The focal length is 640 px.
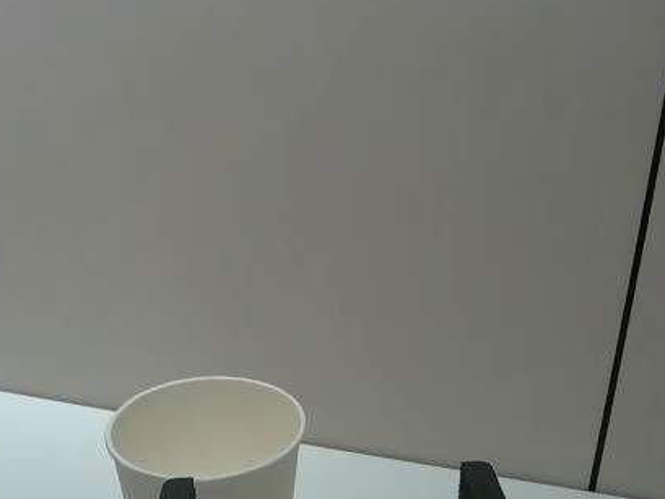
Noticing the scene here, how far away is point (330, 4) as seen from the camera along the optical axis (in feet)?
1.25

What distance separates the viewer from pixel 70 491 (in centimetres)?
39.8

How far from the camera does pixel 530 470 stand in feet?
1.41

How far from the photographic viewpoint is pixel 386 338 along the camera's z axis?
43.0cm

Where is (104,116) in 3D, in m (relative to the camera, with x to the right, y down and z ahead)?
(-0.152, -0.089, 0.432)

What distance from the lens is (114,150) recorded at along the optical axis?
437 mm

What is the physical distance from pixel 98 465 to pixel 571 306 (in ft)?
1.08

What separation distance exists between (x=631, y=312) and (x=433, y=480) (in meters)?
0.17

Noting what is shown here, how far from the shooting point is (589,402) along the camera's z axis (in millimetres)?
408

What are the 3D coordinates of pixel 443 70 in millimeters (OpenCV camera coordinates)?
(63, -101, 375)

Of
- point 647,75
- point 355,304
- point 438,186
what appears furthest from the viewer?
point 355,304

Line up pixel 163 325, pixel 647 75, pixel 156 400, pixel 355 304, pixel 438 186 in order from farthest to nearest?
pixel 163 325 > pixel 355 304 > pixel 438 186 > pixel 647 75 > pixel 156 400

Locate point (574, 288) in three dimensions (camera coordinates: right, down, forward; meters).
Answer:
(0.147, 0.024, 0.391)

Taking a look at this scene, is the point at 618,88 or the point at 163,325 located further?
the point at 163,325

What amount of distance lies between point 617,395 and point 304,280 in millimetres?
213

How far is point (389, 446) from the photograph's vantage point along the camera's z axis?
17.70 inches

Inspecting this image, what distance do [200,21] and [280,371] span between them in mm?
237

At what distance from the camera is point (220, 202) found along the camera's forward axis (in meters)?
0.43

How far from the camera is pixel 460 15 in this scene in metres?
0.36

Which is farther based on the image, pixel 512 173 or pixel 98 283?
pixel 98 283

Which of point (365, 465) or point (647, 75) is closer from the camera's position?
point (647, 75)

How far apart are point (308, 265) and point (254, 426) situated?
0.14 m

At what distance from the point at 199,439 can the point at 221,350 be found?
0.479 ft
